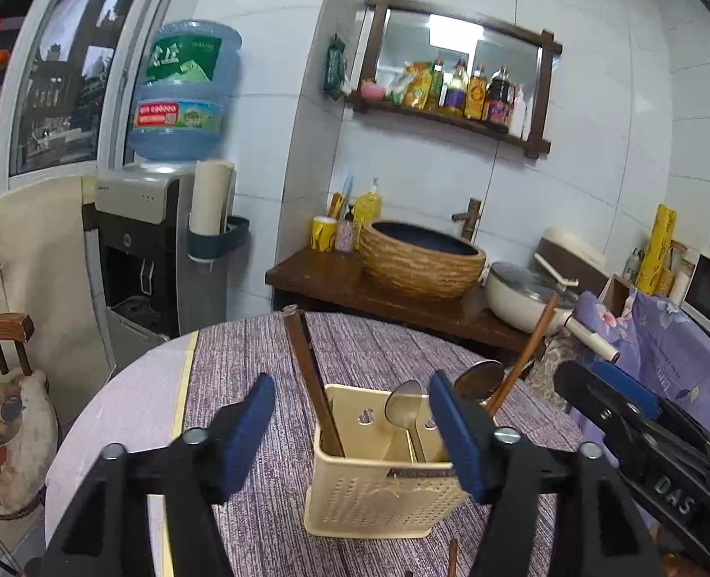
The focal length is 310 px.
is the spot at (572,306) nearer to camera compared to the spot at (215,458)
nope

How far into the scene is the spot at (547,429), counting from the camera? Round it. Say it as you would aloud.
forty-one centimetres

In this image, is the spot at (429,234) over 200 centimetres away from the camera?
nope

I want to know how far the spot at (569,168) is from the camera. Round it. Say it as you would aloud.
ninety centimetres

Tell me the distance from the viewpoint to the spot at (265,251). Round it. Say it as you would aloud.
eighty-five centimetres

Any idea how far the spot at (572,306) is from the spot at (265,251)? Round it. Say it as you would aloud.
eighty-eight centimetres

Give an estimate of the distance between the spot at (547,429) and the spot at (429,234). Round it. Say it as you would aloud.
seventy-six centimetres

